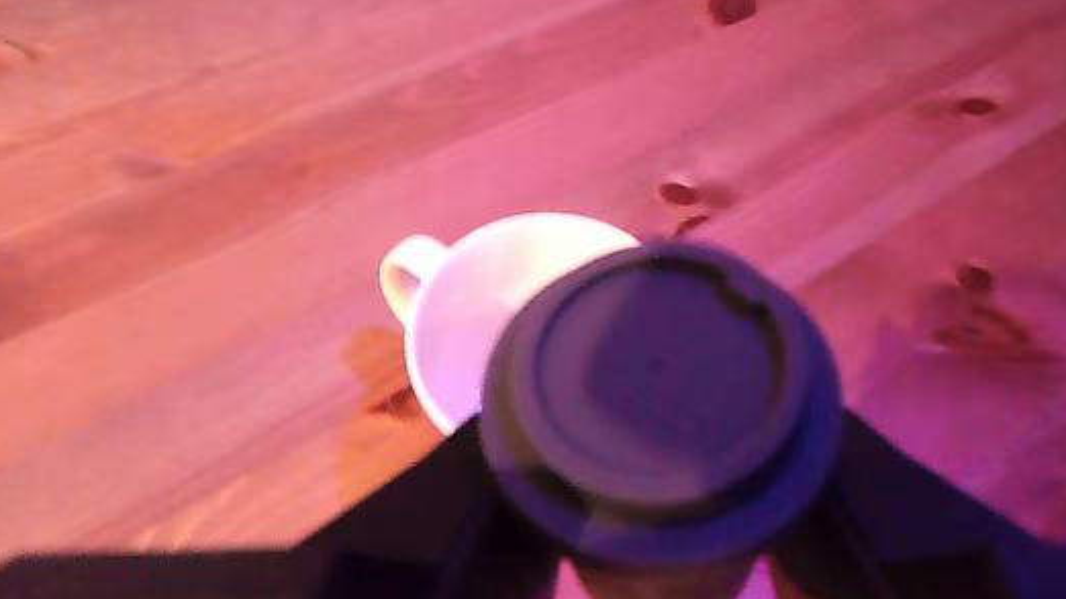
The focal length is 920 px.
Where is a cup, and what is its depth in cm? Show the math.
Position in the image: (664, 407)
Edges: (521, 313), (787, 527)
Apparent span = √((787 − 521)² + (527 − 313)²) = 341 px
Real span ≈ 3.1 cm
Distance = focal length × real span / apparent span = 920 × 3.1 / 341 = 8.4 cm
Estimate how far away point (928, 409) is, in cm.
34.9
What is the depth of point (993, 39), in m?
0.495
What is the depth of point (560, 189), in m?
0.401
